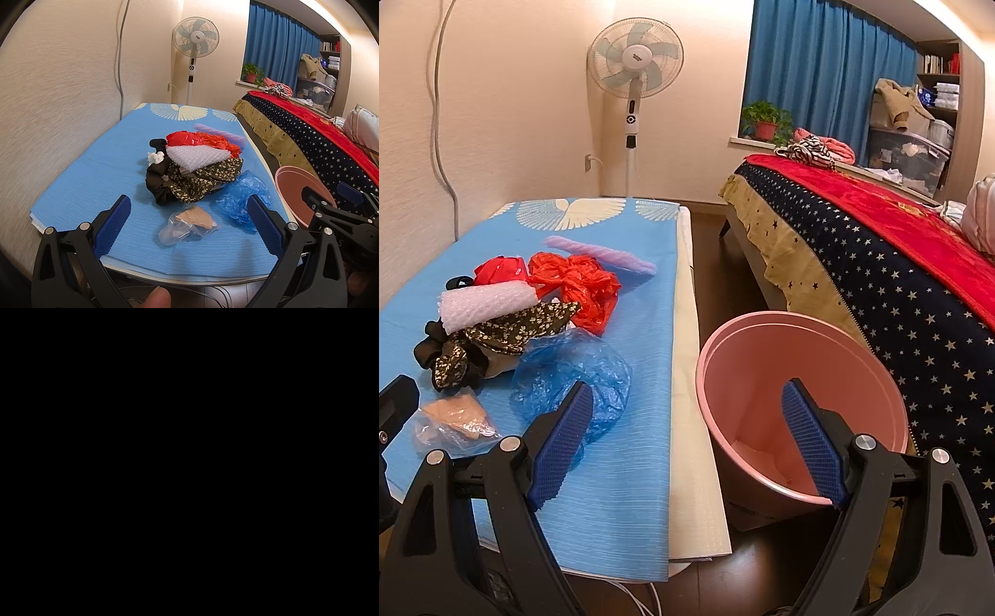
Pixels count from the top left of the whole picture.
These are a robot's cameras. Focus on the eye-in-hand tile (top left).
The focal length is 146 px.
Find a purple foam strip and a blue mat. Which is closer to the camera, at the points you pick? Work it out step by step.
Purple foam strip: pixel (232, 137), depth ≈ 35.9 cm
Blue mat: pixel (90, 180), depth ≈ 23.6 cm
Comparison: 23.6 < 35.9
Closer: blue mat
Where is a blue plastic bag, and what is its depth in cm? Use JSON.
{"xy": [243, 196], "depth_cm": 22.6}
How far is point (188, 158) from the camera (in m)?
0.208
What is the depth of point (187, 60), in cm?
143.4
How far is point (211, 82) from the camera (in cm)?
156.4
